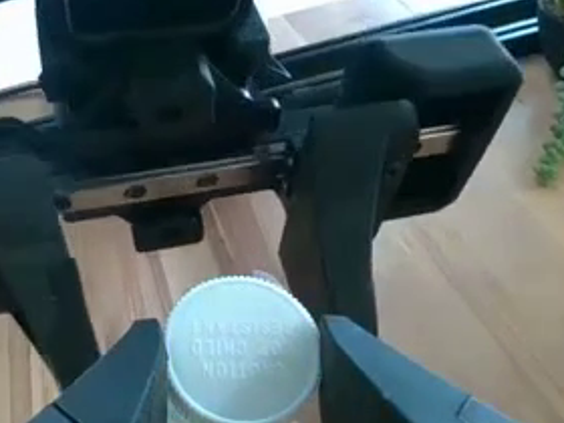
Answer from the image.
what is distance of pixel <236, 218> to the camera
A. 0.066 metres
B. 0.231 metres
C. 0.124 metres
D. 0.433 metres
D.
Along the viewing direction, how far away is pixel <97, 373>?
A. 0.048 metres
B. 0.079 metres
B.
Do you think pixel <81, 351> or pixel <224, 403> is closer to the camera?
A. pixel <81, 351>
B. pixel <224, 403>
B.
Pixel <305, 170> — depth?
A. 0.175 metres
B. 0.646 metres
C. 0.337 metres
A.
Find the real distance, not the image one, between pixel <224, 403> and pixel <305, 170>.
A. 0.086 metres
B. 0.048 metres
A.
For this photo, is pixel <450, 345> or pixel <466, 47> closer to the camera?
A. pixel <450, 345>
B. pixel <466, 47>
B.
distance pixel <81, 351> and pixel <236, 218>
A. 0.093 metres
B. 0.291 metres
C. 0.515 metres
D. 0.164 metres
B.
